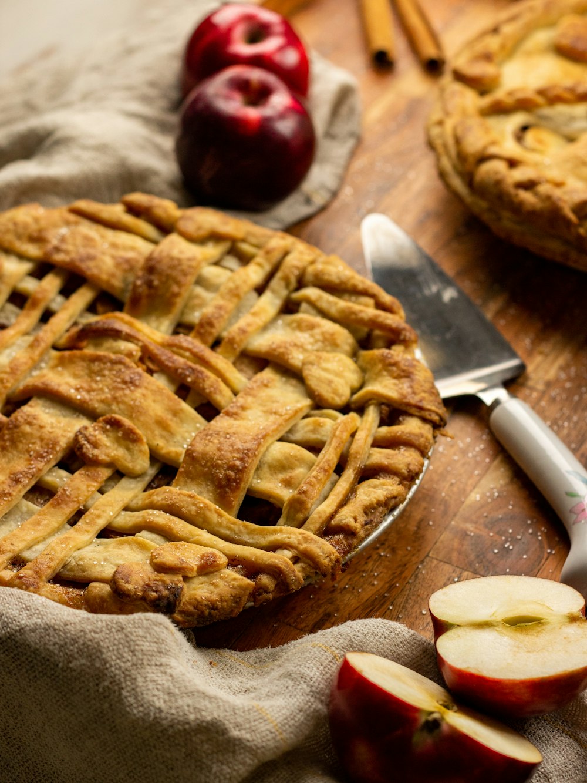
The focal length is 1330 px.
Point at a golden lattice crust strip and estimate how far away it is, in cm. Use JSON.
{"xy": [232, 528], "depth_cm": 55.6}
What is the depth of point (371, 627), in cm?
55.0
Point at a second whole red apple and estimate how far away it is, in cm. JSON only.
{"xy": [244, 140], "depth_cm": 72.9}
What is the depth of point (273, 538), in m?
0.548
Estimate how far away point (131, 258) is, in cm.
65.8
